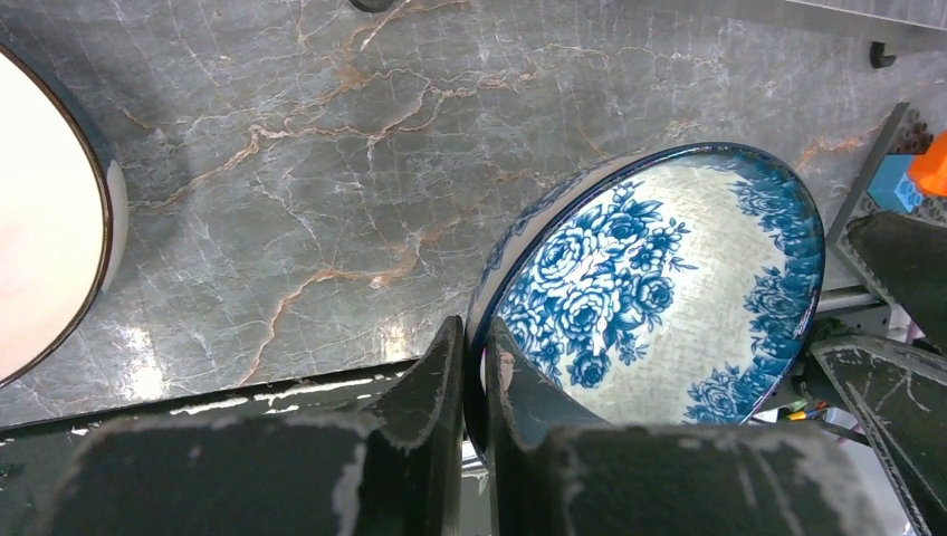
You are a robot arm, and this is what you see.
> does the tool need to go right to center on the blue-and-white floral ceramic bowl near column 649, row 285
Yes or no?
yes
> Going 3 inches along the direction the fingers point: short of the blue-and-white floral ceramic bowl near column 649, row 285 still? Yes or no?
no
